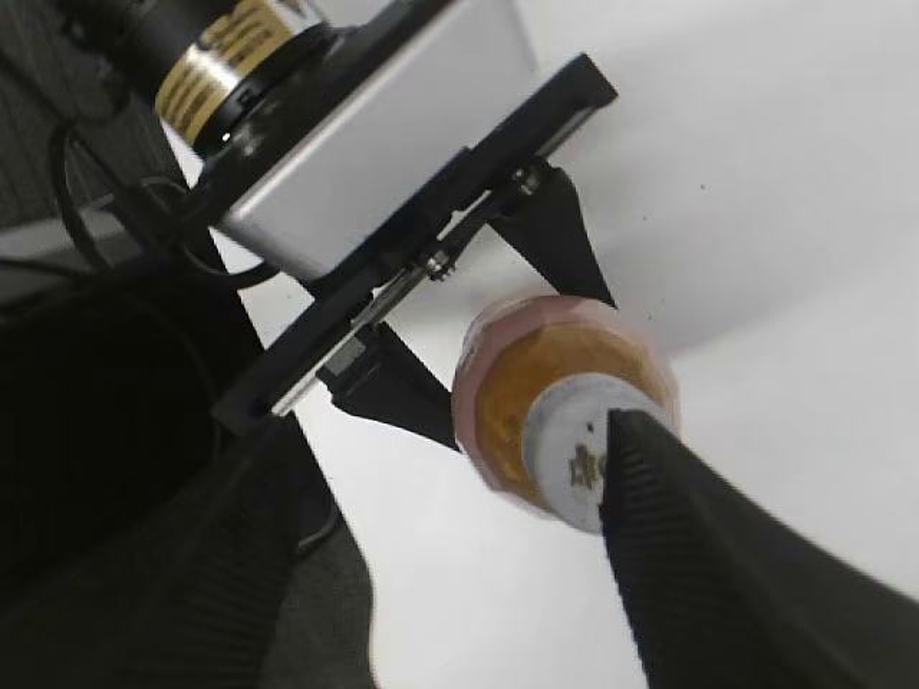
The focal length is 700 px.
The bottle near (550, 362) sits 0.171m from the camera.
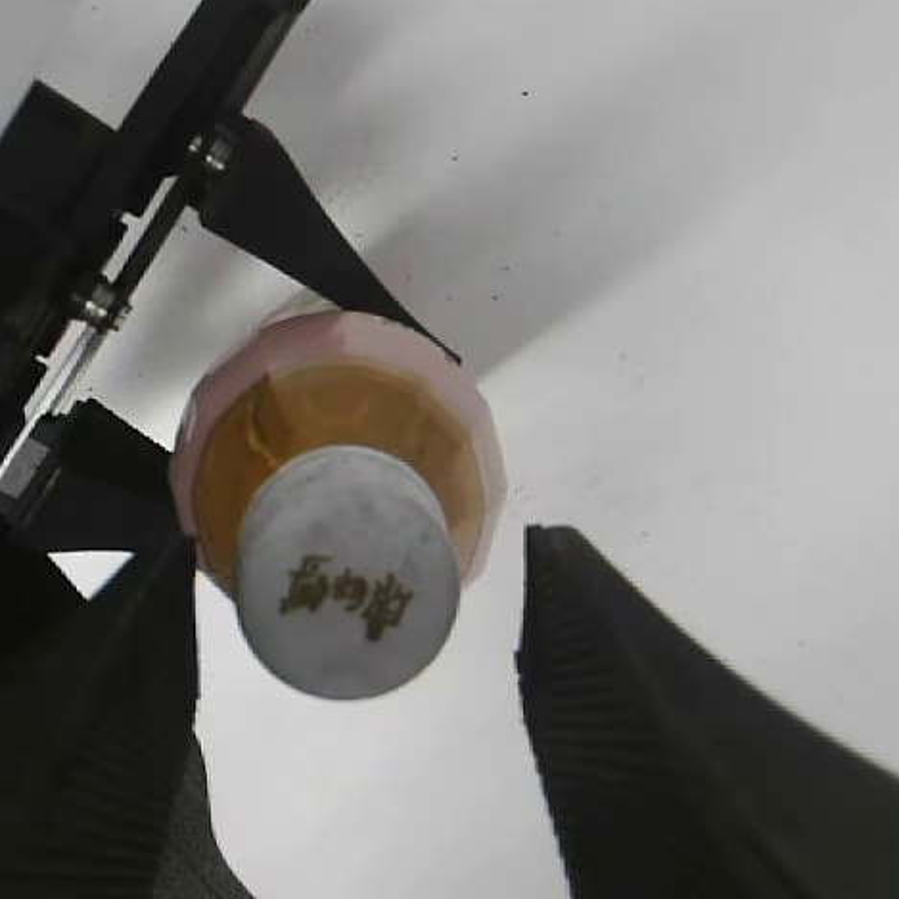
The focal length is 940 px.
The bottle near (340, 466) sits 0.114m from the camera.
